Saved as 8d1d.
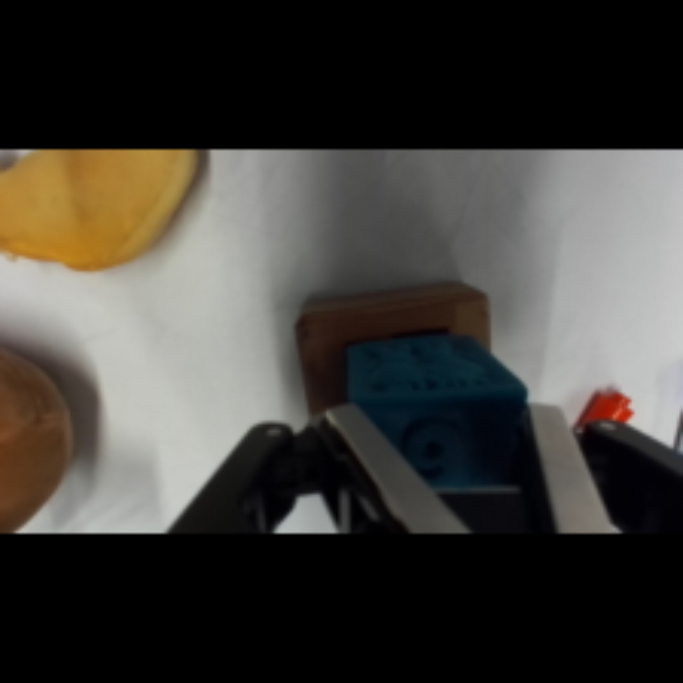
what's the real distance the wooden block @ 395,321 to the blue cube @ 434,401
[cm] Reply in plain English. Straight-line distance, the wooden block @ 395,321 to the blue cube @ 434,401: 5.1 centimetres.
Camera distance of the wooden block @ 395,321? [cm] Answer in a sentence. The distance from the camera to the wooden block @ 395,321 comes out to 15.8 centimetres.
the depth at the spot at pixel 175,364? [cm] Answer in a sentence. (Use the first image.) Looking through the camera, the spot at pixel 175,364 is about 20.3 centimetres away.
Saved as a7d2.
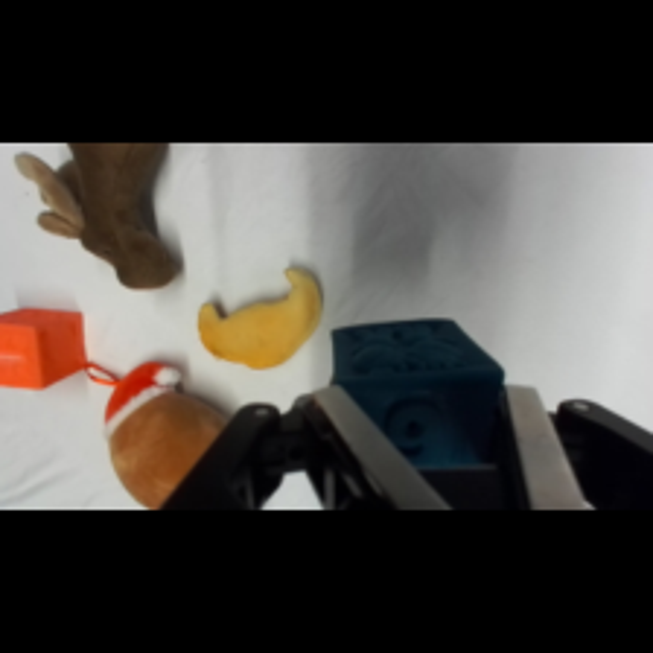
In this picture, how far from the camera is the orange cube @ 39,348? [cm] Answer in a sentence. From the lens, the orange cube @ 39,348 is about 28.3 centimetres away.
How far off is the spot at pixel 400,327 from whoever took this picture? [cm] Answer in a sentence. The spot at pixel 400,327 lies at roughly 15.0 centimetres from the camera.
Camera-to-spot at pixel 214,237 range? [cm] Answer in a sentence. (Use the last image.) Along the camera's viewing axis, the spot at pixel 214,237 is 30.0 centimetres out.
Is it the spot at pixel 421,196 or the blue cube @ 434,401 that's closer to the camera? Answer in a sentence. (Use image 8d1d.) Checking the spot at pixel 421,196 against the blue cube @ 434,401, the one with less depth is the blue cube @ 434,401.
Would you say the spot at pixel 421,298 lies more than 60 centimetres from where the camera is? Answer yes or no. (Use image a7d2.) no
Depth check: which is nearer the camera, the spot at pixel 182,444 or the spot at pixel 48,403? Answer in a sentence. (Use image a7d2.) In the depth comparison of the spot at pixel 182,444 and the spot at pixel 48,403, the closer one is the spot at pixel 182,444.
